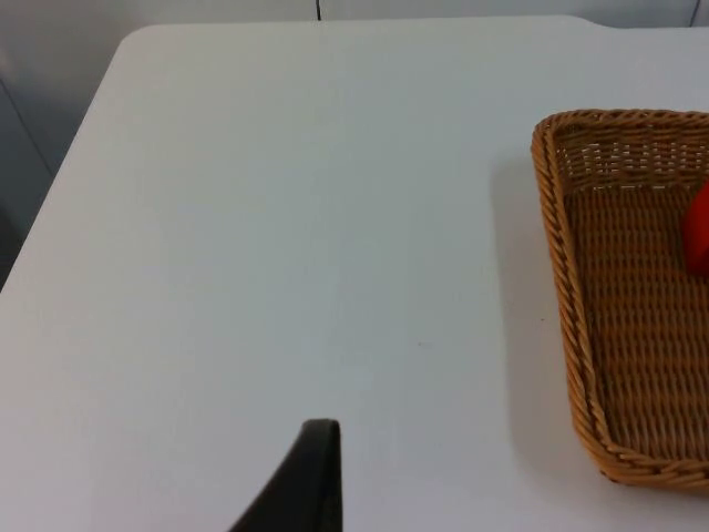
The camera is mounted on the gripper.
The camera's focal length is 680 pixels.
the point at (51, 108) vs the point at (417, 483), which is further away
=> the point at (51, 108)
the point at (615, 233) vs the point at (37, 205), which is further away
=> the point at (37, 205)
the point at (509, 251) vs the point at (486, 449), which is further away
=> the point at (509, 251)
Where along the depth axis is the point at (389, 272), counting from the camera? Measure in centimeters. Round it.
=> 51 cm
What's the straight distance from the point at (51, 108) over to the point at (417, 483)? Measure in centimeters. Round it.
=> 68 cm
